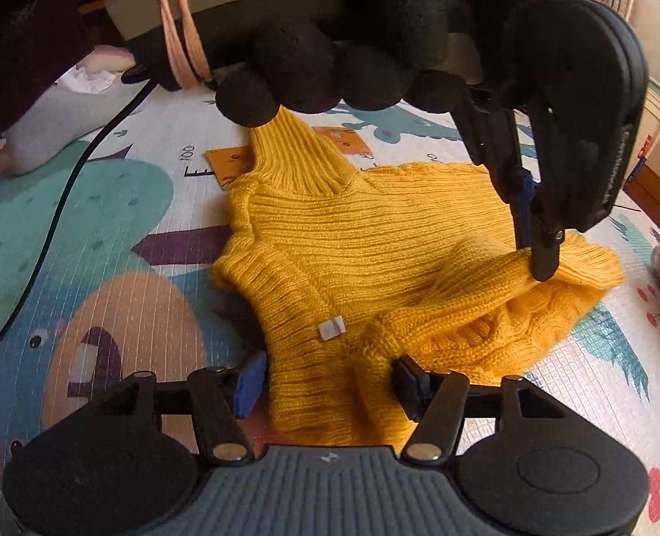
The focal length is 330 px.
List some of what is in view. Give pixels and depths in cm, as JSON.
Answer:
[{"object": "sweater", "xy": [353, 241], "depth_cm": 23.5}, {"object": "small white tag", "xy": [332, 329], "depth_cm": 16.0}, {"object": "sleeve", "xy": [478, 281], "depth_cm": 16.2}]

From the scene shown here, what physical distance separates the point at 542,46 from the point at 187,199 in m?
0.27

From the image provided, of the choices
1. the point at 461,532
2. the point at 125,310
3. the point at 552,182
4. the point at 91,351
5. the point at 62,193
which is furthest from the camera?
the point at 62,193

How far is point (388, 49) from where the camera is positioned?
2.91 inches

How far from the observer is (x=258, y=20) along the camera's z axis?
6.7 centimetres

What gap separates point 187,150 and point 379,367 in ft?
1.04

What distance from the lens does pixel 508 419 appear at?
0.202ft

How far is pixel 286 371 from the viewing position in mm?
149

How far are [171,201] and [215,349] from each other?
6.07 inches

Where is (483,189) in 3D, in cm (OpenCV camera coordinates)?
(17.2, -9.0, 33.7)

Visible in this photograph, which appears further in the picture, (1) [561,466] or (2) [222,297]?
(2) [222,297]

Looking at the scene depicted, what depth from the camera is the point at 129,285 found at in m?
0.19

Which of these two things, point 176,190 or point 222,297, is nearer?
point 222,297

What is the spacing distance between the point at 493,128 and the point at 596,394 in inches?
8.20

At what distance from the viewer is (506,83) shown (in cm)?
8.7

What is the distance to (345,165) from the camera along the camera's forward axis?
0.995 feet

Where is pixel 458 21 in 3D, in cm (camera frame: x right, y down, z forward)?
(4.0, -7.7, 7.6)

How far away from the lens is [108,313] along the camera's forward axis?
0.17m
